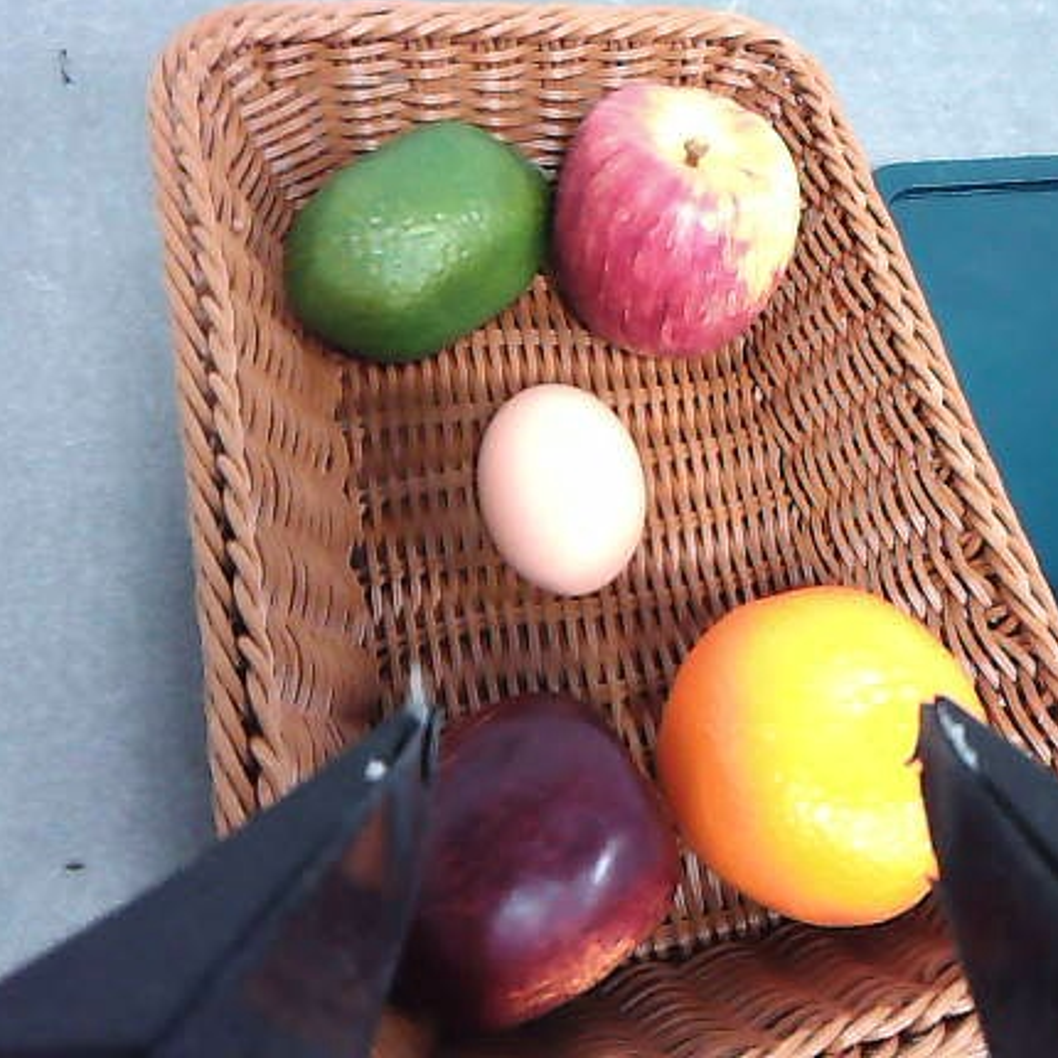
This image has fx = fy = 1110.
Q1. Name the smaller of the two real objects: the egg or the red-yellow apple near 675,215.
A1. The egg

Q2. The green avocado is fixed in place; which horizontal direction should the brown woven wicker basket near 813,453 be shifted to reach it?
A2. Left

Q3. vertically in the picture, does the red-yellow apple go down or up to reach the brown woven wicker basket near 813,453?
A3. Down

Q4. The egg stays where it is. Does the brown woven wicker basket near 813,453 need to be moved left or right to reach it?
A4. Left

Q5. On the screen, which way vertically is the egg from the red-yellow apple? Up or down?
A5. Down

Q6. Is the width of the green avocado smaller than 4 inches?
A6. Yes

